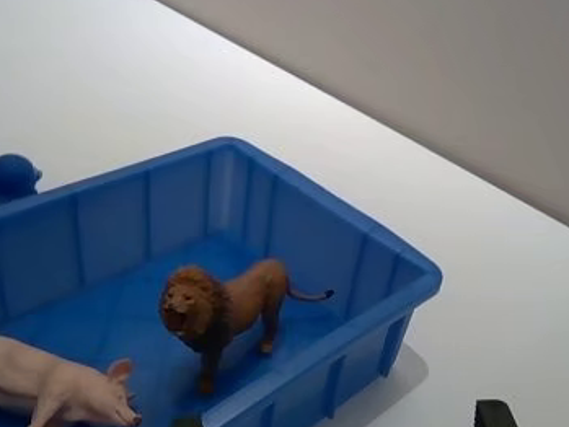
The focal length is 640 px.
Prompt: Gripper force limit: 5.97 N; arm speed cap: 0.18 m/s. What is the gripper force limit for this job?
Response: The gripper force limit is 5.97 N.

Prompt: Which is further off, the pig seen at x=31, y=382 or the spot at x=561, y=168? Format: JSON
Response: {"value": "spot at x=561, y=168"}

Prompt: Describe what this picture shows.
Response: A toy lion and a pink toy pig are in a blue plastic bin on a white surface, with another blue object partly visible at the left edge.

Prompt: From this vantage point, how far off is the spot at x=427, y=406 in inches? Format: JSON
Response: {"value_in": 13.8}

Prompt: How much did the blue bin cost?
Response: Can't tell from the photo.

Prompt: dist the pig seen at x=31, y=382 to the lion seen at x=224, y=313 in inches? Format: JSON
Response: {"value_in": 3.6}

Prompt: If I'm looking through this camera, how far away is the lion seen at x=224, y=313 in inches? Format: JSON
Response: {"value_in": 12.3}

